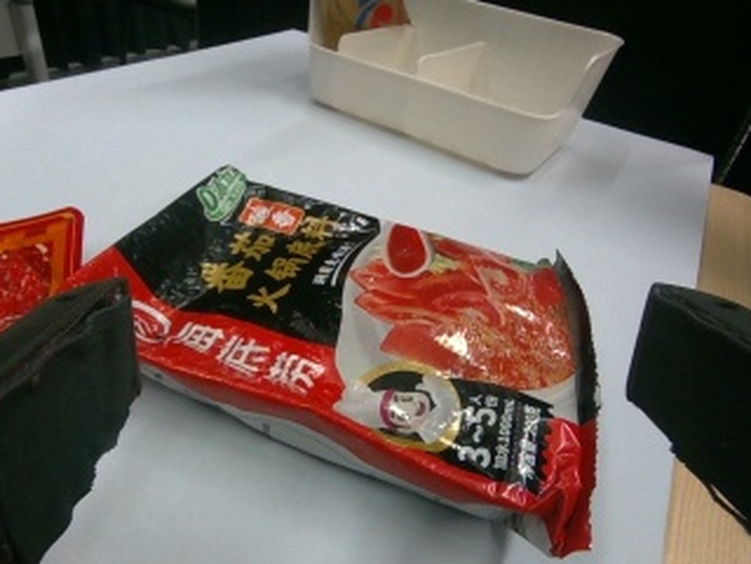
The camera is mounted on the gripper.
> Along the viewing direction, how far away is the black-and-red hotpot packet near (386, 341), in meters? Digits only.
0.191
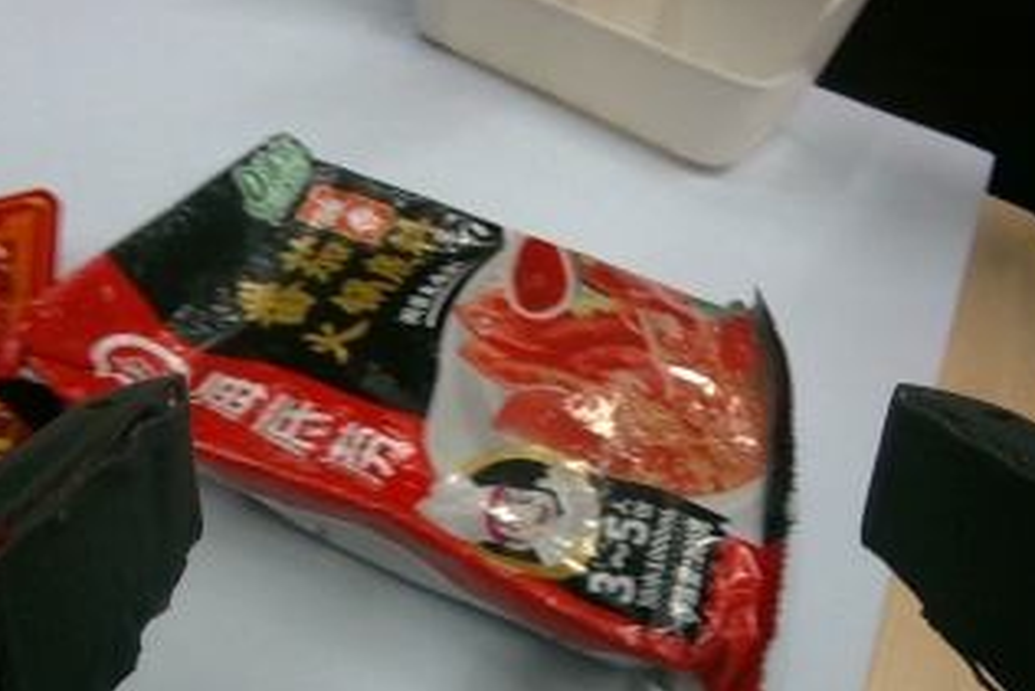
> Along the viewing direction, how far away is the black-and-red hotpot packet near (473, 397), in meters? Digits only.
0.190
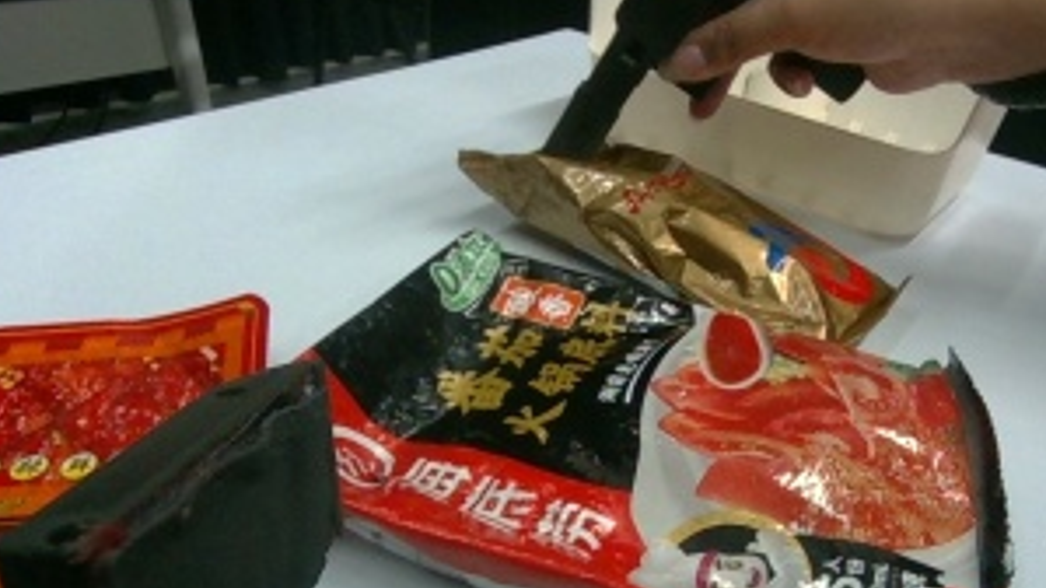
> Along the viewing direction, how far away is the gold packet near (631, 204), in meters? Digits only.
0.325
